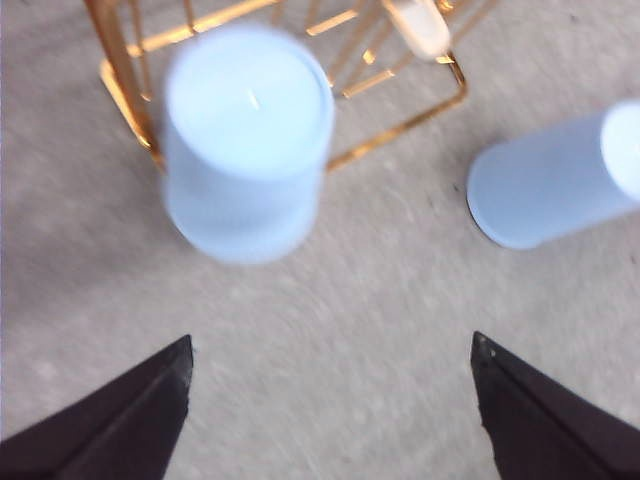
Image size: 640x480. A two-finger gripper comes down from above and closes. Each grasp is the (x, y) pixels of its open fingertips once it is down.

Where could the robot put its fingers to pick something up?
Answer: [[140, 135], [338, 174]]

